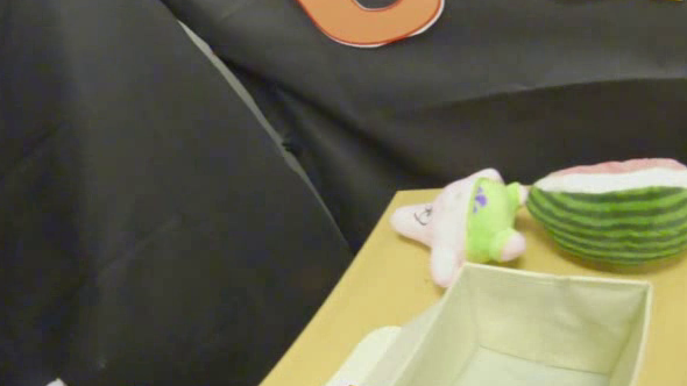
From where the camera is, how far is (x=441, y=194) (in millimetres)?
619

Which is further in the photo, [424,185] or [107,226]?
[424,185]

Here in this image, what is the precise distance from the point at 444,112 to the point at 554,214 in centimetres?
34.3

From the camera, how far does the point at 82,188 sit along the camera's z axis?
2.211 feet

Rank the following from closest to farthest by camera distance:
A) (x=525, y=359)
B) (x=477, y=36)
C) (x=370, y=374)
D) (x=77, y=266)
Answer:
(x=525, y=359) < (x=370, y=374) < (x=477, y=36) < (x=77, y=266)

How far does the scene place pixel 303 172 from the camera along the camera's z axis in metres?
1.034

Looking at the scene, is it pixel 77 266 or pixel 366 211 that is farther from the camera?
pixel 366 211

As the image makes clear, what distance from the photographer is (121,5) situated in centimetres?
68.4

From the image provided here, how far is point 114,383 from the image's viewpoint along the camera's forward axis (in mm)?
673

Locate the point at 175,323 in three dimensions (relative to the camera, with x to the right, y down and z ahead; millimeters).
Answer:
(-390, 356, 774)

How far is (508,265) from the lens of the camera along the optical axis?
52.8 centimetres

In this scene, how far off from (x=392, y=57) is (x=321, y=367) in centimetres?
63.8

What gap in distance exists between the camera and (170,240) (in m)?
0.776

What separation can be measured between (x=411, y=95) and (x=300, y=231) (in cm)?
48.4

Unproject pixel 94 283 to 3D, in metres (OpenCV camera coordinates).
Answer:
(-0.558, 0.227, 0.692)

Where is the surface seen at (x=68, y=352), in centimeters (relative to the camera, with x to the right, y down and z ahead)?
(-64.8, 43.8, 64.3)

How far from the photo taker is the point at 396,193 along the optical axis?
928 mm

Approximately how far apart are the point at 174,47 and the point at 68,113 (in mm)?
310

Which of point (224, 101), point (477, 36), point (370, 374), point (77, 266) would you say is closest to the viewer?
point (370, 374)

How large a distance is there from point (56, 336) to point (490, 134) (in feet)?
3.593

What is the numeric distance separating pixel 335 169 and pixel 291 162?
0.126 meters

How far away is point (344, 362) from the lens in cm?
49.1
